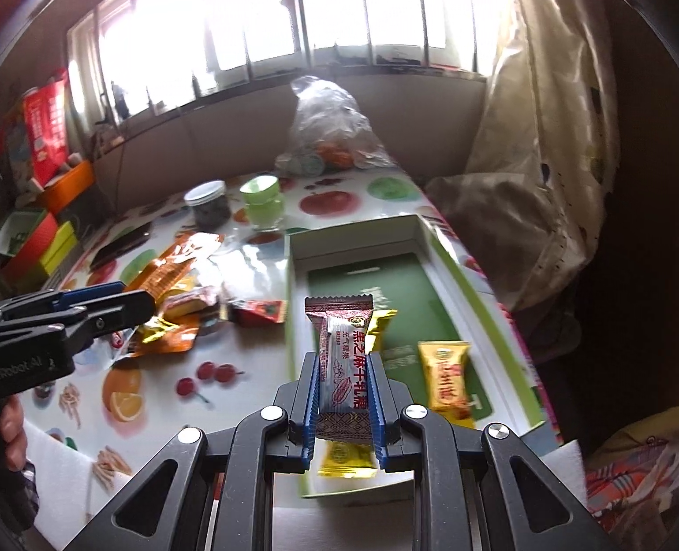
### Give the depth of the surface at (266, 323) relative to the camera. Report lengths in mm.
about 244 millimetres

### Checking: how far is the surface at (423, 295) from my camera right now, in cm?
about 24.5 centimetres

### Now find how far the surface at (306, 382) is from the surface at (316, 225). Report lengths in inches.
about 11.6 inches

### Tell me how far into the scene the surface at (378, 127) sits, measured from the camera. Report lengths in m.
about 0.581 metres

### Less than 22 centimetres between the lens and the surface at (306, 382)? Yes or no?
yes

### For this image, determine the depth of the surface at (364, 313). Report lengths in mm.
about 135 millimetres

